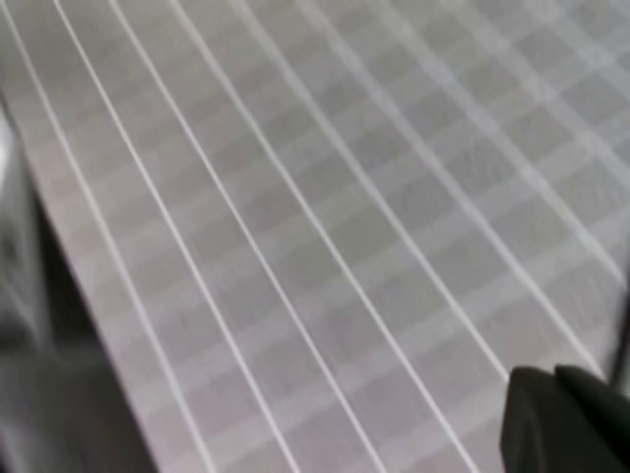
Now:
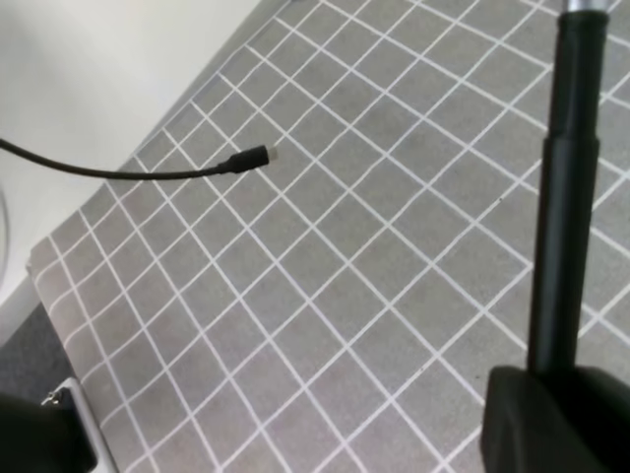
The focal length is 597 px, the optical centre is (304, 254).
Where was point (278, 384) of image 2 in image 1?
[165, 16]
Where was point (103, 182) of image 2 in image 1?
out of view
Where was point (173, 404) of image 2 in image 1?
[50, 23]
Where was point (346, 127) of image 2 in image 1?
out of view
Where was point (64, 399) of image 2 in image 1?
out of view
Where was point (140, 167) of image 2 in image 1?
out of view
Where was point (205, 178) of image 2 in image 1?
out of view
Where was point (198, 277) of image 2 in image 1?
out of view
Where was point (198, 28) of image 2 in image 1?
out of view
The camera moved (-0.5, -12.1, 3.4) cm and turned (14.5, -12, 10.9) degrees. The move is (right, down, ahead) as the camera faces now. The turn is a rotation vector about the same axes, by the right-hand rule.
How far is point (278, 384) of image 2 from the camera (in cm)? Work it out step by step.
Same point in image 1: (165, 16)
Lens distortion: small
With the camera's turn undone = (165, 16) rotated by (-14.5, 12, -10.9) degrees = (272, 198)
Disparity in y = 198 - 384 = -186 px
Pixels from centre = 198 - 254 = -56 px
Depth = (focal length * move down - pixels from centre * move ahead) / disparity = (597 * (-12.1) - (-56) * 3.4) / (-186) = (-7223.7 - (-190.4)) / (-186) = -7033.3 / (-186) = 37.8 cm
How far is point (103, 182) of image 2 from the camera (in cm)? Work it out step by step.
Same point in image 1: out of view, so can't triangulate
Depth ~ 56.0 cm
